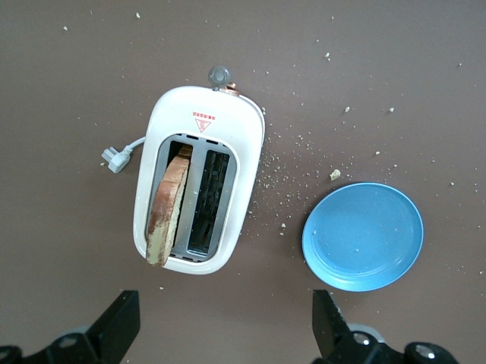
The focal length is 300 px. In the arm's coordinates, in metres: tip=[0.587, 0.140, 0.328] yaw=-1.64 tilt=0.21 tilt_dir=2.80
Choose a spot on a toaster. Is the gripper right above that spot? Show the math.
Toaster: pixel (205, 136)
Where the gripper would land: (245, 195)
Gap right in the picture ≈ -0.041 m
Gap up in the picture ≈ 0.068 m
Picture right, in the arm's axes = (cos(yaw), sin(yaw)) = (cos(-1.64), sin(-1.64)) = (-0.069, -0.998)
Picture up, in the arm's axes = (-sin(yaw), cos(yaw)) = (0.998, -0.069)
Move = gap right × picture right + gap up × picture up = -0.041 × (-0.069, -0.998) + 0.068 × (0.998, -0.069) = (0.071, 0.036) m
Goal = tip + move = (0.587, 0.140) + (0.071, 0.036) = (0.658, 0.176) m
Distance to move = √(0.071² + 0.036²) = 0.080 m
Lined up (within 0.02 m)? 0.080 ≥ 0.02, so no
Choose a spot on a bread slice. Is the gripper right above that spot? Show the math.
Bread slice: pixel (168, 200)
Where the gripper would land: (245, 195)
Gap right in the picture ≈ -0.065 m
Gap up in the picture ≈ 0.019 m
Picture right, in the arm's axes = (cos(yaw), sin(yaw)) = (cos(-1.64), sin(-1.64)) = (-0.069, -0.998)
Picture up, in the arm's axes = (-sin(yaw), cos(yaw)) = (0.998, -0.069)
Move = gap right × picture right + gap up × picture up = -0.065 × (-0.069, -0.998) + 0.019 × (0.998, -0.069) = (0.023, 0.064) m
Goal = tip + move = (0.587, 0.140) + (0.023, 0.064) = (0.610, 0.204) m
Distance to move = √(0.023² + 0.064²) = 0.068 m
Lined up (within 0.02 m)? 0.068 ≥ 0.02, so no
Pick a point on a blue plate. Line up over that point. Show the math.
Blue plate: pixel (363, 235)
Where the gripper would land: (245, 195)
Gap right in the picture ≈ 0.191 m
Gap up in the picture ≈ -0.122 m
Picture right, in the arm's axes = (cos(yaw), sin(yaw)) = (cos(-1.64), sin(-1.64)) = (-0.069, -0.998)
Picture up, in the arm's axes = (-sin(yaw), cos(yaw)) = (0.998, -0.069)
Move = gap right × picture right + gap up × picture up = 0.191 × (-0.069, -0.998) + (-0.122) × (0.998, -0.069) = (-0.135, -0.182) m
Goal = tip + move = (0.587, 0.140) + (-0.135, -0.182) = (0.452, -0.042) m
Distance to move = √((-0.135)² + (-0.182)²) = 0.227 m
Lined up to begin with (within 0.02 m)? 0.227 ≥ 0.02, so no
